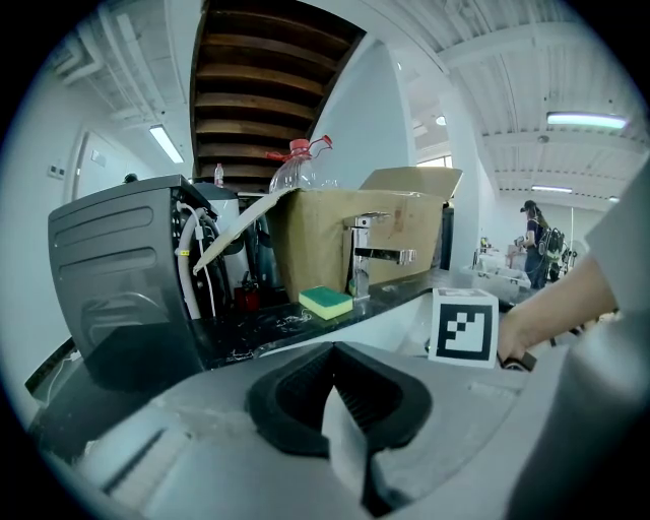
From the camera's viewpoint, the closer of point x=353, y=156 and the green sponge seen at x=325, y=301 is the green sponge seen at x=325, y=301.
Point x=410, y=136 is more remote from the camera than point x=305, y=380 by 63 centimetres.
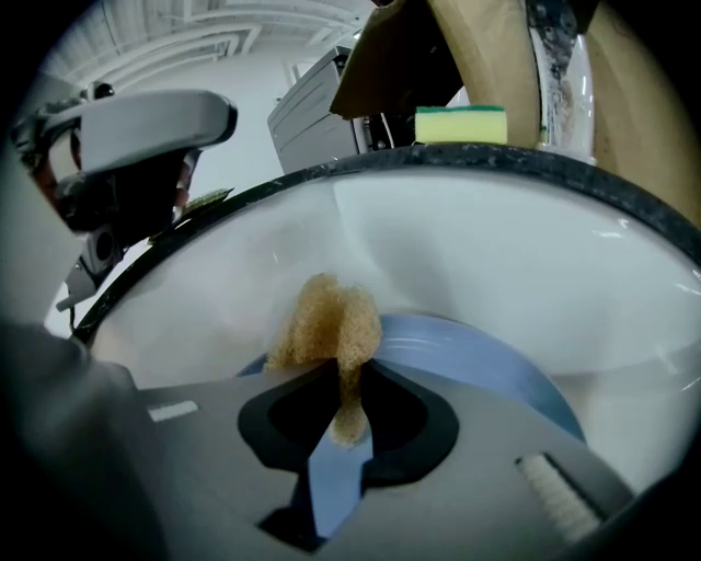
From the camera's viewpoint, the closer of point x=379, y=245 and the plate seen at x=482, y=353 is the plate seen at x=482, y=353.
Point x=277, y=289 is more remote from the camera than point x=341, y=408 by 5 centimetres.
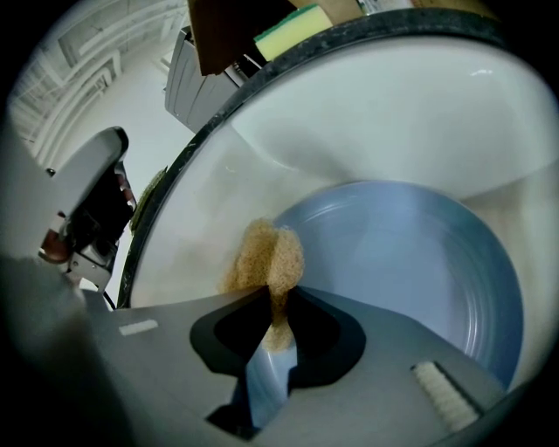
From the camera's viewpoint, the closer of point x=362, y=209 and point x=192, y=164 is point x=362, y=209.
